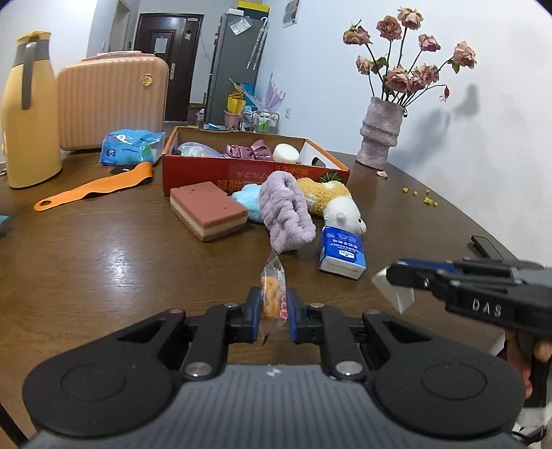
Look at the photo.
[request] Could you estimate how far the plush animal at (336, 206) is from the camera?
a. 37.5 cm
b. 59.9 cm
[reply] a
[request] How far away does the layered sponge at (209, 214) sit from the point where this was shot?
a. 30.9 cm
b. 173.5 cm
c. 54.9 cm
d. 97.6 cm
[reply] a
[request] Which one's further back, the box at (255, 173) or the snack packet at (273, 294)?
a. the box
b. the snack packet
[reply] a
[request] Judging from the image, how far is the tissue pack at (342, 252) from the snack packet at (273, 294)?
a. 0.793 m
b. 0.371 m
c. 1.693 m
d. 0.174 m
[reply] d
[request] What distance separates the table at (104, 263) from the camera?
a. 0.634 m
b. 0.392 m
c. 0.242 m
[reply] c
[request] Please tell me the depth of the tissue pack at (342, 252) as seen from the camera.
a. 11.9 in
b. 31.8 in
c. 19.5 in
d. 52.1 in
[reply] a
